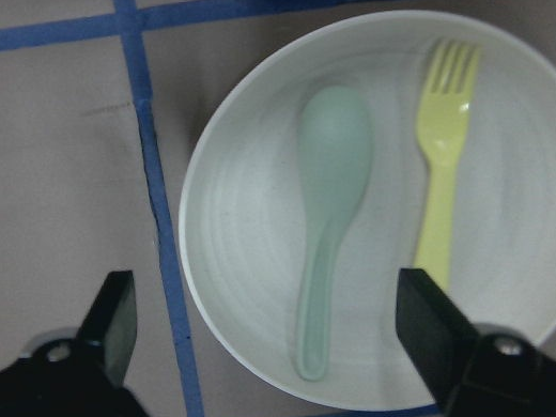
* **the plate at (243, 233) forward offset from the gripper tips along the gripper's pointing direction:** 9.4 centimetres
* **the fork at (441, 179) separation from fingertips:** 12.4 centimetres
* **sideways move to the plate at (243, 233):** left: 0.7 centimetres
